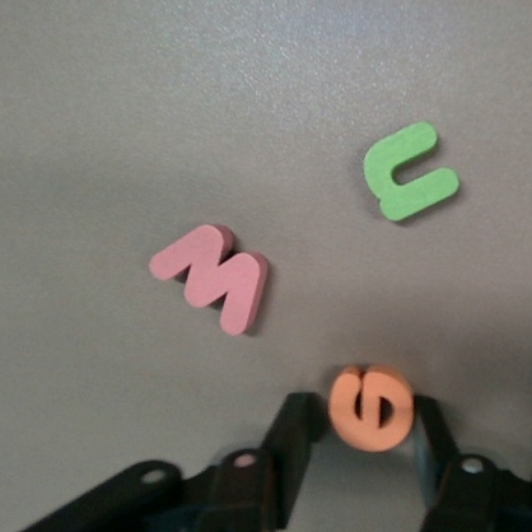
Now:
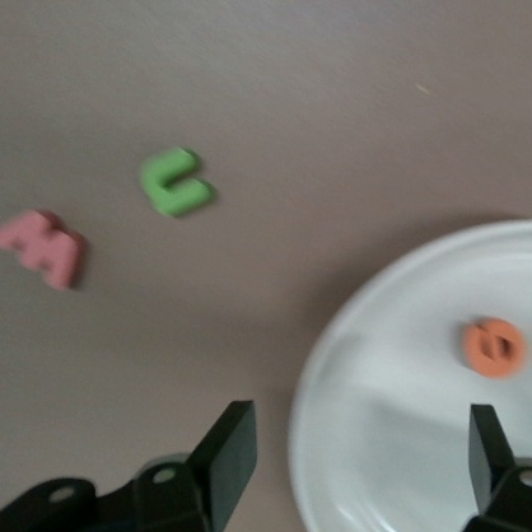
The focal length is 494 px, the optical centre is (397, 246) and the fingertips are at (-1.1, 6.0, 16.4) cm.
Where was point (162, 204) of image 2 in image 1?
[390, 205]
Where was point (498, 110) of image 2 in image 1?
out of view
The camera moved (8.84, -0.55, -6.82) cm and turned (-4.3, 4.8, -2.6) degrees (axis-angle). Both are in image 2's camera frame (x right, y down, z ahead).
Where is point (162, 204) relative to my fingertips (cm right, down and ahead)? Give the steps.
In image 1: (390, 205)
Lens distortion: small
With the camera's turn undone = (390, 205) rotated by (4.3, -4.8, 2.6) degrees = (351, 166)
Shift in x = 351 - 162 = 189 px
Pixels from centre = 351 - 397 = -46 px
Depth = (focal length × move right - pixels from centre × move ahead) / shift = (494 × 8.84 - (-46) × (-6.82)) / 189 = (4366.96 - 313.72) / 189 = 4053.24 / 189 = 21.4 cm
Right of the camera = (x - centre x) × depth / focal length = (162 - 397) × 21.4 / 494 = -10.2 cm
Down from the camera = (y - centre y) × depth / focal length = (204 - 246) × 21.4 / 494 = -1.8 cm
Offset = (right, down, depth) - fingertips = (-10.2, -1.8, 21.4) - (-1.1, 6.0, 16.4) = (-9.1, -7.8, 5.0) cm
Is that point where the fingertips would close? no
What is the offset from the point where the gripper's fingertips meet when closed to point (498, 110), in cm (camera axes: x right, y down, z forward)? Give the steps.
In image 1: out of view, so can't triangulate
Estimated depth ≈ 20.9 cm
Right of the camera = (x - centre x) × depth / focal length = (498 - 397) × 20.9 / 494 = 4.3 cm
Down from the camera = (y - centre y) × depth / focal length = (110 - 246) × 20.9 / 494 = -5.8 cm
Offset = (right, down, depth) - fingertips = (4.3, -5.8, 20.9) - (-1.1, 6.0, 16.4) = (5.4, -11.8, 4.5) cm
Is that point where the fingertips would close? no
